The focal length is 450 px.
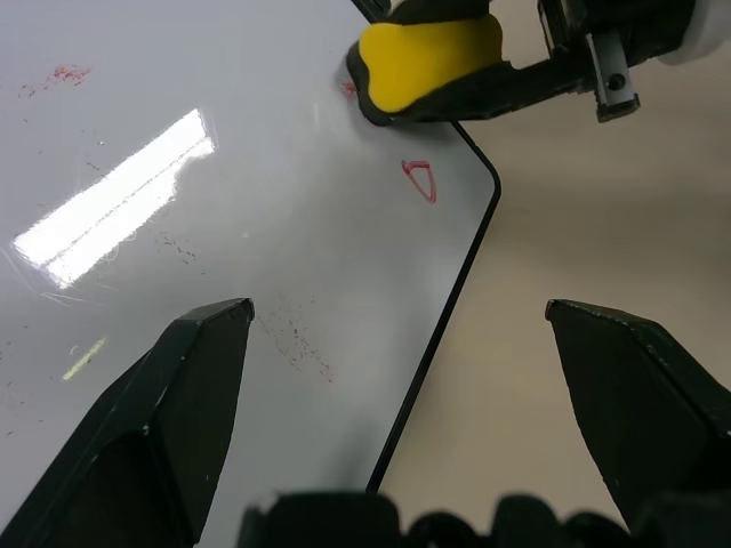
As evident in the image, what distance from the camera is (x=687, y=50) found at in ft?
0.523

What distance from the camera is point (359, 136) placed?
19.6 cm

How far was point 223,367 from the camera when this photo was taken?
3.27 inches

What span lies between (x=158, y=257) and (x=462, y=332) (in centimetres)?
12.8

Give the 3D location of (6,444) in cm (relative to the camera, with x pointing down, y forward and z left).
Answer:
(4.3, 11.3, 9.2)

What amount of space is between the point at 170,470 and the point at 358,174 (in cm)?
15.0

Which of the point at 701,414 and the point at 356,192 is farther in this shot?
the point at 356,192

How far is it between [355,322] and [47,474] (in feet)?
0.428

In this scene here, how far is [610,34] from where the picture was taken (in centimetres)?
15.1

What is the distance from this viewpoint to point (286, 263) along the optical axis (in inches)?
6.58

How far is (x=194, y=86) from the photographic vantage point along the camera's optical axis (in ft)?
0.512

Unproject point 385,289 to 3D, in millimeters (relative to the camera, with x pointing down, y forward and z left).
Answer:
(5, 193, -8)

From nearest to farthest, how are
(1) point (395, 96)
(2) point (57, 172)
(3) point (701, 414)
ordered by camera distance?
(3) point (701, 414) < (2) point (57, 172) < (1) point (395, 96)

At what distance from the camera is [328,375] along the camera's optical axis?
0.171 m

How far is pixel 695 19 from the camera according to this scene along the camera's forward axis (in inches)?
5.94

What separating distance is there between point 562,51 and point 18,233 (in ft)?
0.601

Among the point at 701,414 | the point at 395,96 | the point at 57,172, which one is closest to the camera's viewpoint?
the point at 701,414

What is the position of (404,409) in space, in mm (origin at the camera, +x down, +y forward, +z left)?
(55, 188, -16)

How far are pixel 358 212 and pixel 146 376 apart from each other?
0.439 ft

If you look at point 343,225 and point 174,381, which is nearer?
point 174,381

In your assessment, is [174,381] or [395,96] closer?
[174,381]

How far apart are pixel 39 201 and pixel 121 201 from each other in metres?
0.021

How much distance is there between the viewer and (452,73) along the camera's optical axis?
0.579 ft
